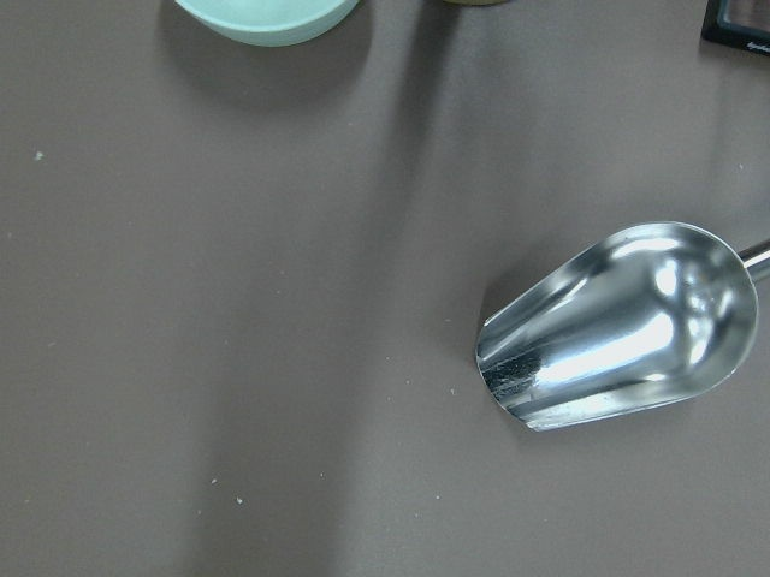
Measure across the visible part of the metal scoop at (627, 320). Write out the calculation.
Actual span ≈ 9.8 cm
Opposite edges: (608, 236), (647, 409)
Span in the image = √((647 - 608)² + (409 - 236)²) = 177 px
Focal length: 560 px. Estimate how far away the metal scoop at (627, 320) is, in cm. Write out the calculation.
Distance from the camera = focal length × actual span / span in the image = 560 × 9.8 / 177 = 31.0 cm
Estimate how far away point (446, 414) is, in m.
0.335
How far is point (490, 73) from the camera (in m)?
0.346
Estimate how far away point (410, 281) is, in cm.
33.9
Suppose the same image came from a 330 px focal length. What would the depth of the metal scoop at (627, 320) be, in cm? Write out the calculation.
Distance from the camera = focal length × actual span / span in the image = 330 × 9.8 / 177 = 18.3 cm
